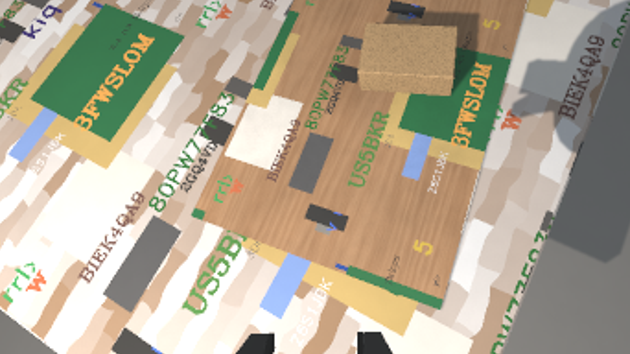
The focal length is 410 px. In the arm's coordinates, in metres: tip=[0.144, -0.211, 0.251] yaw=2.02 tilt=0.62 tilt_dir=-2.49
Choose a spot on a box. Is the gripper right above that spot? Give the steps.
Box: pixel (407, 58)
Going straight down, the gripper lands at: (362, 324)
Offset right in the image ~ 0.046 m
Offset up in the image ~ 0.197 m
Image right, in the arm's axes = (cos(yaw), sin(yaw)) = (cos(2.02), sin(2.02)) = (-0.434, 0.901)
Image up, in the arm's axes = (-sin(yaw), cos(yaw)) = (-0.901, -0.434)
Move = offset right * image right + offset up * image up = 0.046 * (-0.434, 0.901) + 0.197 * (-0.901, -0.434) = (-0.197, -0.044) m
New position = tip + move = (0.144, -0.211) + (-0.197, -0.044) = (-0.053, -0.255) m
Length of the move = sqrt((-0.197)**2 + (-0.044)**2) = 0.202 m
Lined up (within 0.02 m)? 0.202 >= 0.02, so no
